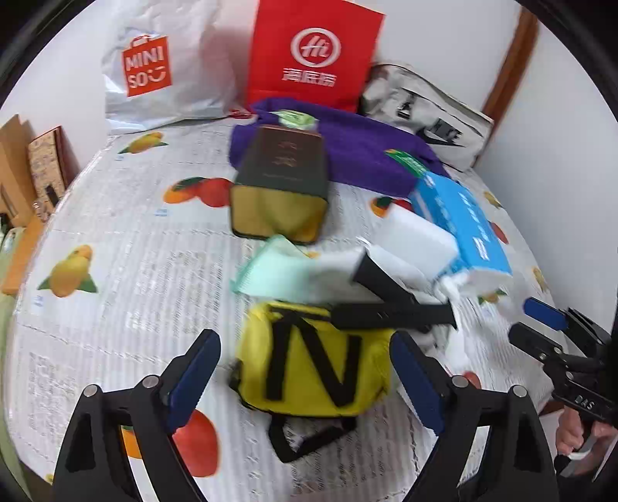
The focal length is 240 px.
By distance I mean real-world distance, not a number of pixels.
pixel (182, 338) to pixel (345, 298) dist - 0.126m
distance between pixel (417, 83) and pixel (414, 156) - 0.170m
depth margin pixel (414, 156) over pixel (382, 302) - 0.231m
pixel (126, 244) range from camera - 0.185m
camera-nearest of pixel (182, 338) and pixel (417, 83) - Pixel (182, 338)
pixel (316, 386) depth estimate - 0.133m
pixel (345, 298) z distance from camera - 0.175m
